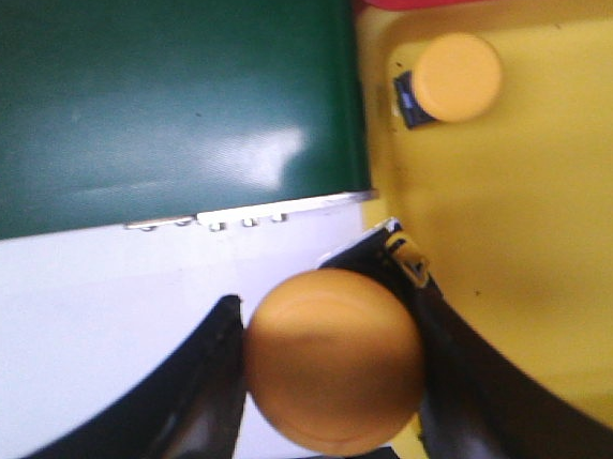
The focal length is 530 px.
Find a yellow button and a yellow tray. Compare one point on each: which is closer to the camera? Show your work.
Yellow button: pixel (458, 71), depth ≈ 22.3 cm
Yellow tray: pixel (536, 201), depth ≈ 29.9 cm
Compare the depths: 22.3 < 29.9
Closer to the camera: yellow button
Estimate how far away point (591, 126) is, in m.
0.297
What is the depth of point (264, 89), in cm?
23.2
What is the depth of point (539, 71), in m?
0.297
